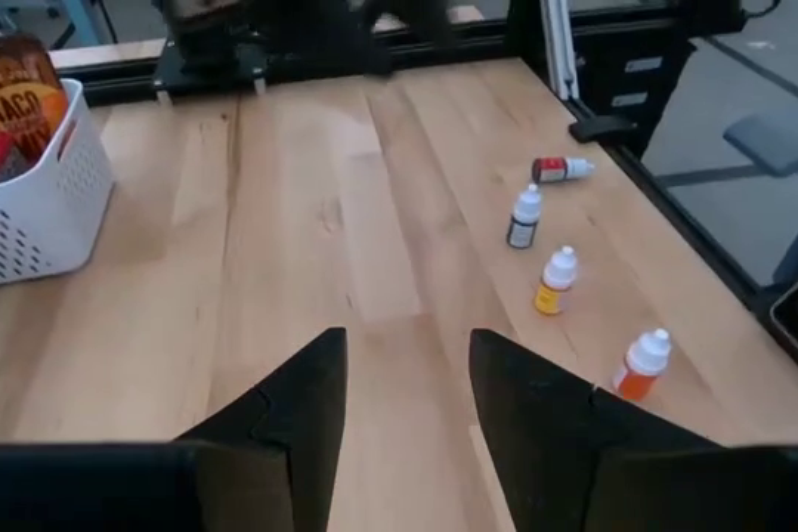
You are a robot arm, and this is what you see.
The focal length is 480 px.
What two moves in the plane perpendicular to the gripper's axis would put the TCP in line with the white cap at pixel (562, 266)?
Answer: 4.1 inches right and 1.5 inches down.
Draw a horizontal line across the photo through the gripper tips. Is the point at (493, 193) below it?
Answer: No.
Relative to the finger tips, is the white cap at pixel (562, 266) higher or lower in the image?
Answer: Higher.
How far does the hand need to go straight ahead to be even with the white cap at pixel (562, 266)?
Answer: 6.7 inches.
